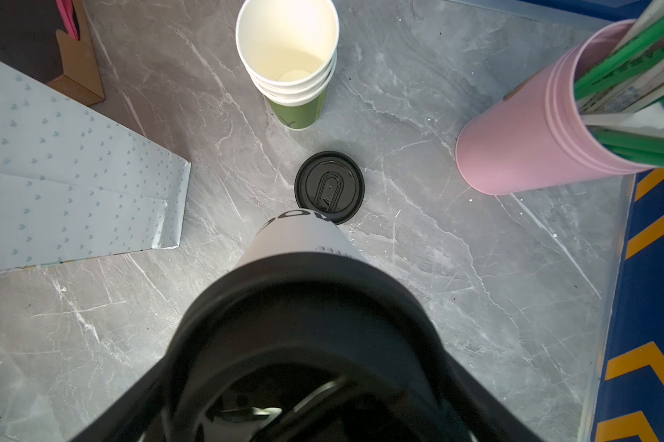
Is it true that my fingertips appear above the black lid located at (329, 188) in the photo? no
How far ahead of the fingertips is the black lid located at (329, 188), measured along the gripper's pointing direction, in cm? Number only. 22.9
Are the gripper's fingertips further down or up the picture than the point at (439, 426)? up
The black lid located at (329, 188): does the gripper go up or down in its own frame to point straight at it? down
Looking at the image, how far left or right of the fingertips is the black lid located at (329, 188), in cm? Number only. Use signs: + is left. -2.4
